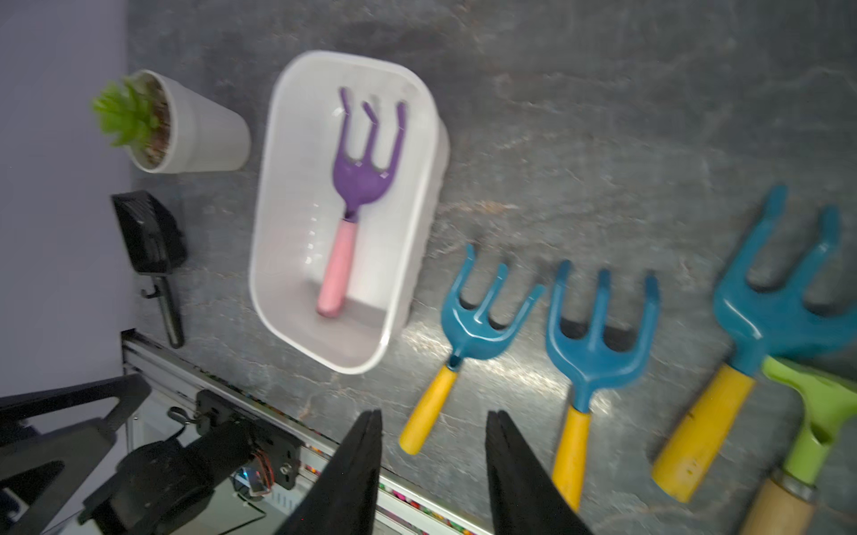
Which way, left or right, would the wooden handle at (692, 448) travel in the picture if someone kicked it straight at the potted plant?
left
Counting the wooden handle and the potted plant, how many lie further left in the image than the potted plant: one or none?
none
